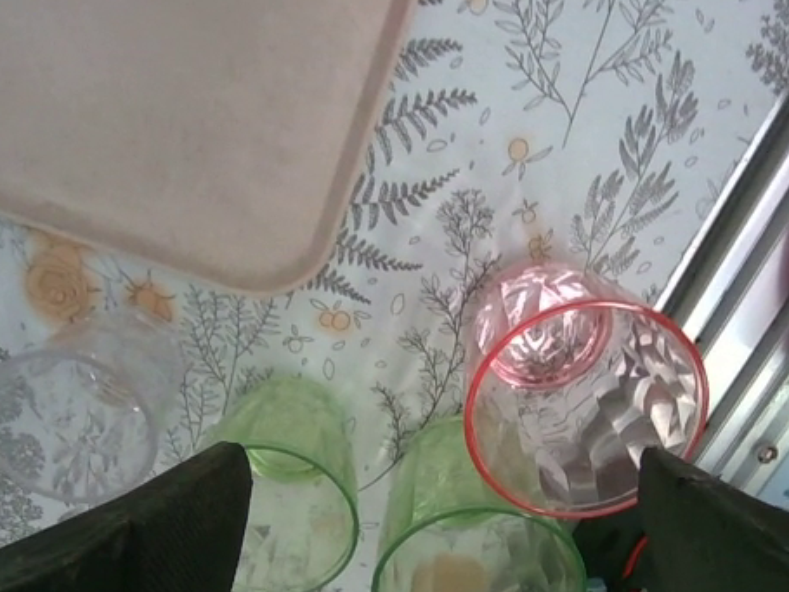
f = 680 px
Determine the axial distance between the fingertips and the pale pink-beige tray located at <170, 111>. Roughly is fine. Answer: 16 cm ahead.
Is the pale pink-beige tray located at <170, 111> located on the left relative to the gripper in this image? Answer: Yes.
